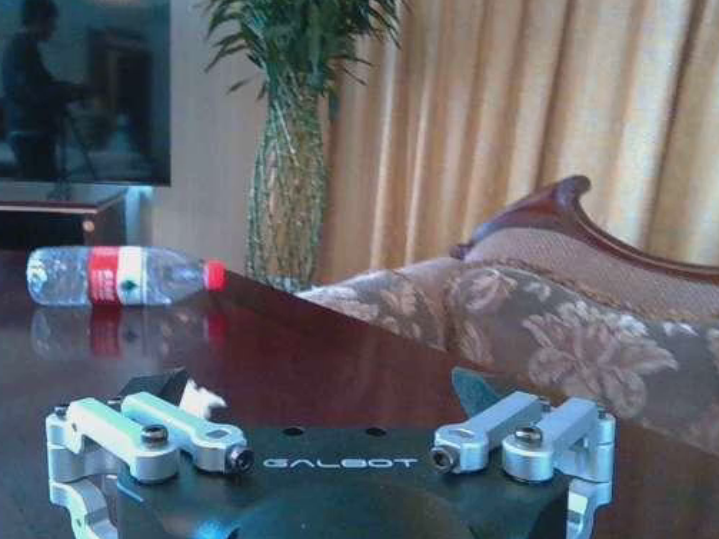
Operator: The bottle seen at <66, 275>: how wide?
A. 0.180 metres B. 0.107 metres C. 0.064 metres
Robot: C
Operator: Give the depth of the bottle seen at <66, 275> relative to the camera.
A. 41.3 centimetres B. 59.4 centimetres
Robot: B
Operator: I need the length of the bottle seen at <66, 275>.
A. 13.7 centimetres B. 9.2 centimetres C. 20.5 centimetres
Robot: C
